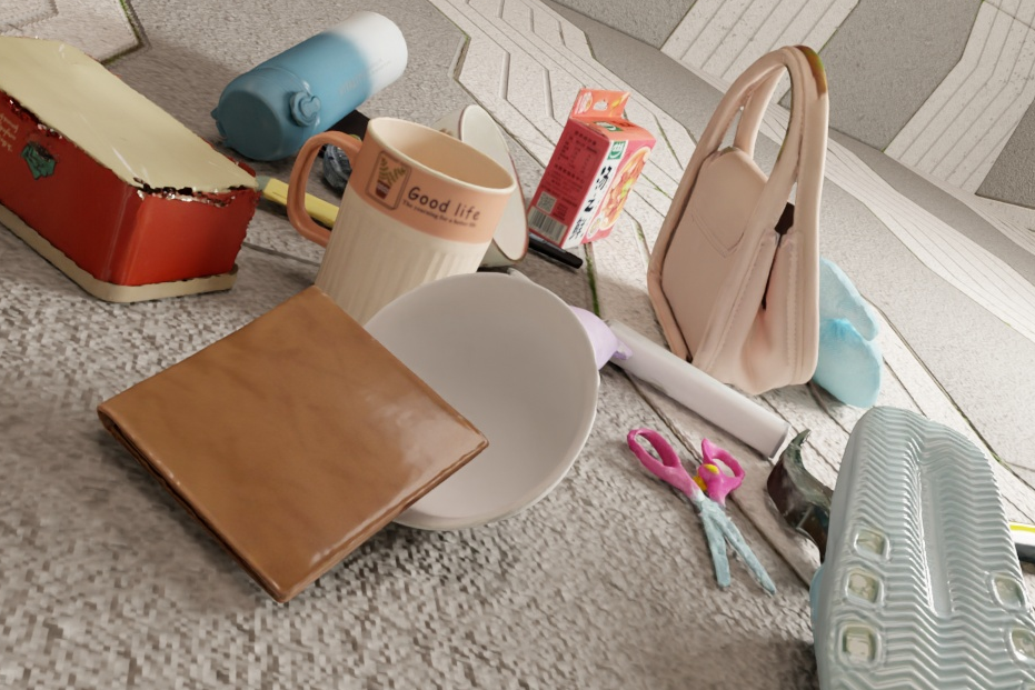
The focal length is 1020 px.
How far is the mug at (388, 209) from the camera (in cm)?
56.9
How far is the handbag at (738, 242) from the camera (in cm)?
74.3
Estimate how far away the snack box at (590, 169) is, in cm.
87.5
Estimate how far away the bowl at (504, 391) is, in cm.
45.4
